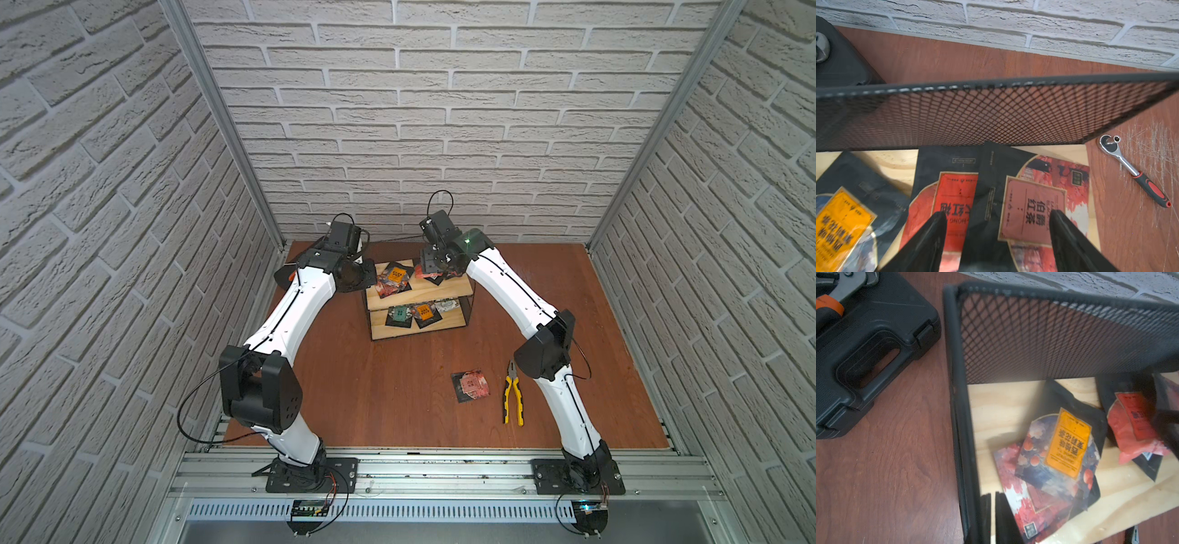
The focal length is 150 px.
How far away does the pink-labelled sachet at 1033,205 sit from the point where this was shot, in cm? 11.7 cm
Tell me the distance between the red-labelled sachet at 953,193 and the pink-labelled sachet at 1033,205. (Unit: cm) 6.3 cm
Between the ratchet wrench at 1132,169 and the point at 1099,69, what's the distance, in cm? 20.7 cm
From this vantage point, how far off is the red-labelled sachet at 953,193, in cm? 12.3 cm
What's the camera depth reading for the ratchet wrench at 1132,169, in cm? 27.6 cm
